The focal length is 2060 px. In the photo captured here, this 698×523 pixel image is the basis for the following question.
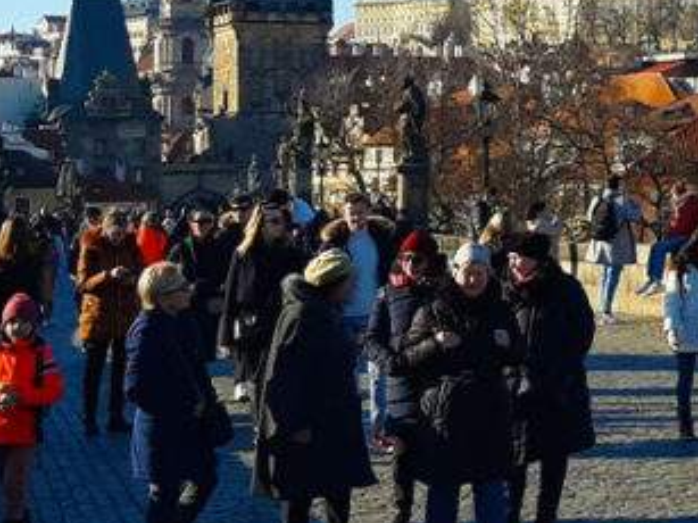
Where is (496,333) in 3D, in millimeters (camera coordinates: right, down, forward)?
(676, 328, 9406)

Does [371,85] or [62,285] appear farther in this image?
[371,85]

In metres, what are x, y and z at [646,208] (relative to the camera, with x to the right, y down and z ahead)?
(9.10, -1.63, 62.94)

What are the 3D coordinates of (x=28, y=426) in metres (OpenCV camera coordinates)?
(-1.63, 0.84, 10.43)

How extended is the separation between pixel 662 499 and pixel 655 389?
5686 mm

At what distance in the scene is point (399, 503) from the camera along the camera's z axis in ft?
35.1

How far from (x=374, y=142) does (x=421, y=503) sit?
172ft

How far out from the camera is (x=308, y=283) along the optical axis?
32.4 ft

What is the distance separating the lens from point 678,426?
1429cm

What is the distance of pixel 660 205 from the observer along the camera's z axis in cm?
4594

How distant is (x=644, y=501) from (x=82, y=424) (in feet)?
18.5

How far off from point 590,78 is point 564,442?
46392mm

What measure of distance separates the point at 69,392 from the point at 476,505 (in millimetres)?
9320

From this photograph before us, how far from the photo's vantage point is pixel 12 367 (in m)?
10.6

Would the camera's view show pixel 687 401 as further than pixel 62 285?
No

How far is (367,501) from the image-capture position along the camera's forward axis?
1171cm

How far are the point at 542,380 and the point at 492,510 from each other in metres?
1.51

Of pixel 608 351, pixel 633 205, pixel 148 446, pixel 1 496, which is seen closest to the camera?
pixel 148 446

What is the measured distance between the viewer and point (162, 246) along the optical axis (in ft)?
54.7

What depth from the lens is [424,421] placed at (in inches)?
371

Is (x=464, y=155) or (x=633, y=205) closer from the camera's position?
(x=633, y=205)

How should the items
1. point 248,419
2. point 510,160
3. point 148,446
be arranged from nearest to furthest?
point 148,446, point 248,419, point 510,160

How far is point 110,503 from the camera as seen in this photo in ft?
38.8
